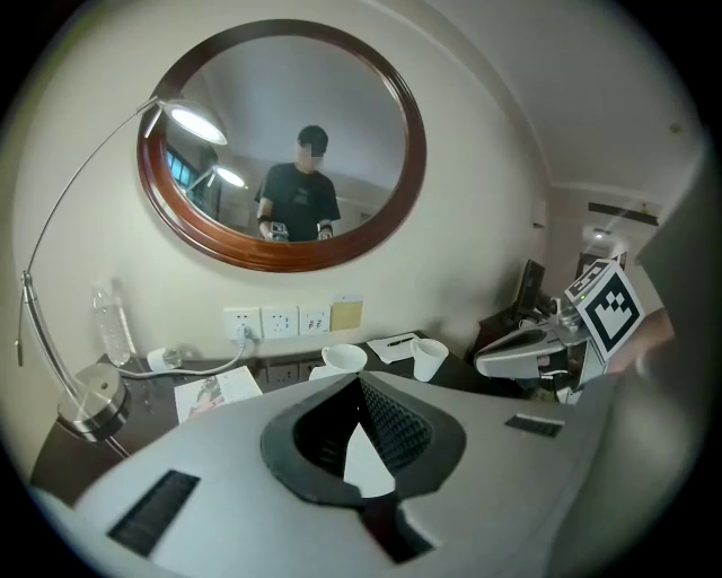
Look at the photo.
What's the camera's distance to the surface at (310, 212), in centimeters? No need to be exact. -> ~38 centimeters.
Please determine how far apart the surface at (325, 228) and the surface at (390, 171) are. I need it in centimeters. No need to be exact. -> ~27 centimeters.
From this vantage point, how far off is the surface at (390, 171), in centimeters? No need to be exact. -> ~44 centimeters.
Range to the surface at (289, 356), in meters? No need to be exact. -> ~0.45 meters.
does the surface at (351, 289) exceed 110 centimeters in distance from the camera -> No.
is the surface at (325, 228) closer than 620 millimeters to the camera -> Yes.
